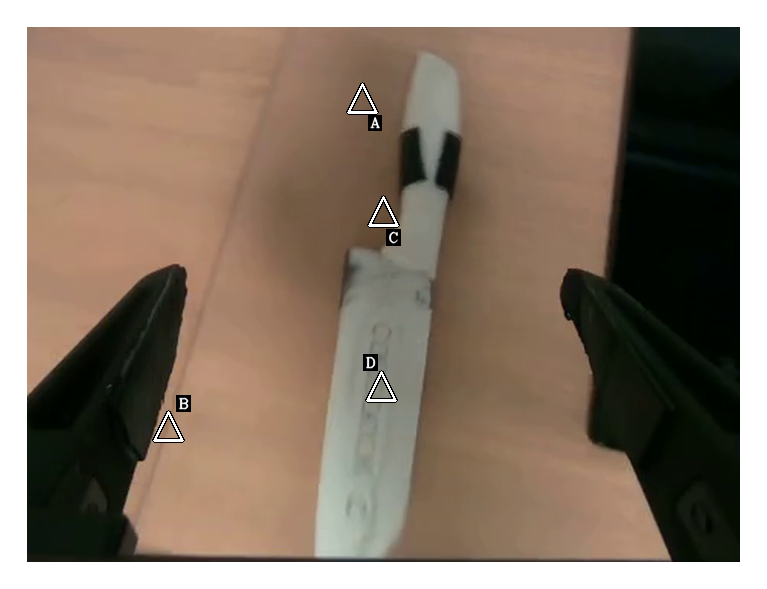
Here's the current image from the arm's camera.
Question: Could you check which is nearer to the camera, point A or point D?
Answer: Point D is closest.

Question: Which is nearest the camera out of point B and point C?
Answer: point B

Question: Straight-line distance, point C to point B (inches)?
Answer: Around 6.5 inches.

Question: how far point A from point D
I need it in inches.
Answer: They're about 7.1 inches apart.

